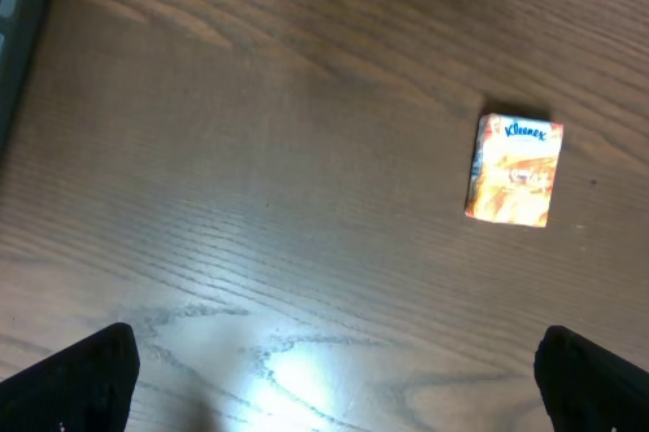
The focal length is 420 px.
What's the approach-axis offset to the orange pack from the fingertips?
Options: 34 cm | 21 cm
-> 21 cm
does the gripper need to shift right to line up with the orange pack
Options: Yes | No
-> Yes
